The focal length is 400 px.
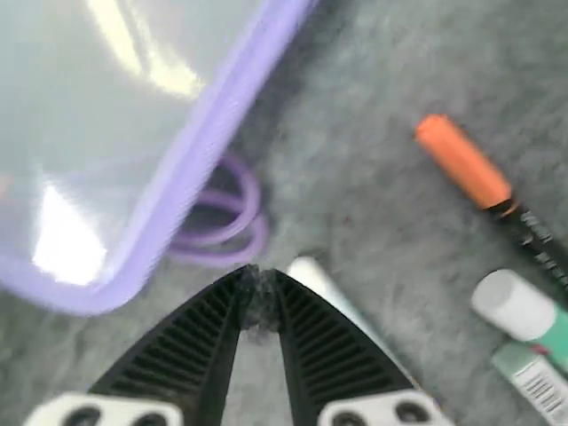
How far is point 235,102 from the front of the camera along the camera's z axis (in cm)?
15.4

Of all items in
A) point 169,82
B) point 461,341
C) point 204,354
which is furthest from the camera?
point 461,341

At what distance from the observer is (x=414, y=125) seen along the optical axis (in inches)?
6.23

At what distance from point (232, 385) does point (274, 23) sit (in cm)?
14.9

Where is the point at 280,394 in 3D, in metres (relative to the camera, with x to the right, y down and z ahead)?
(-0.006, 0.079, 0.175)

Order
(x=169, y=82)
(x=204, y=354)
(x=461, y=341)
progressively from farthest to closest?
(x=461, y=341)
(x=169, y=82)
(x=204, y=354)

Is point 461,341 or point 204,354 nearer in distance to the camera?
point 204,354

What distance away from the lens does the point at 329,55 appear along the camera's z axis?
153mm

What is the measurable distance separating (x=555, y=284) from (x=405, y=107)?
0.326 feet

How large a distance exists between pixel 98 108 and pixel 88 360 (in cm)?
10.3

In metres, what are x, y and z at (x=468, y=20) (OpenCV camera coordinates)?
(0.067, -0.073, 0.153)

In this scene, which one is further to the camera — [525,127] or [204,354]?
[525,127]

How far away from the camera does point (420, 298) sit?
6.67 inches

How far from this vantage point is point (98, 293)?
162 millimetres

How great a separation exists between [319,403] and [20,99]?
152 mm

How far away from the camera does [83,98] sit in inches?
5.97

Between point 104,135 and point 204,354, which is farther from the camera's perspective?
point 104,135

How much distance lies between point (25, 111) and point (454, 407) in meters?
0.216

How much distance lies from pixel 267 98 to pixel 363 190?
0.052m

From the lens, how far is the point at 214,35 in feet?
0.494

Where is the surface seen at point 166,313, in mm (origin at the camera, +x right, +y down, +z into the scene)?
(-53, 42, 167)

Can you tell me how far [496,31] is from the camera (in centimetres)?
15.4

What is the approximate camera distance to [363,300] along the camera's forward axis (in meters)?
0.169
